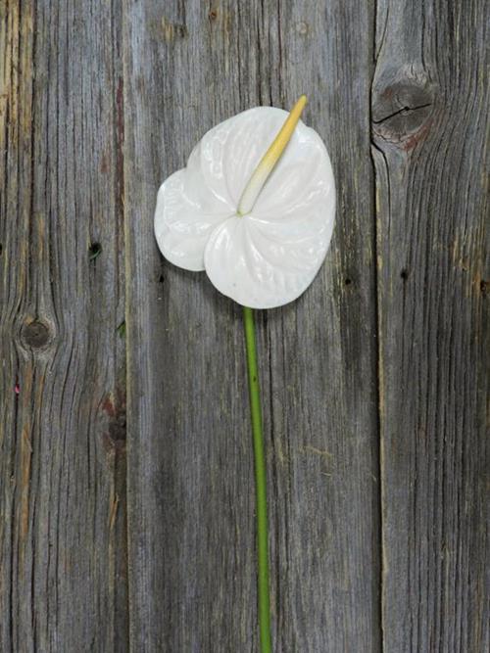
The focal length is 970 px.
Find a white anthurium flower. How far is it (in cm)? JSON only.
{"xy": [251, 208], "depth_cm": 58.3}
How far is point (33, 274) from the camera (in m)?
0.618
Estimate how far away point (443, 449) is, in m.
0.619
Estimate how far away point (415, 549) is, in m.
0.619
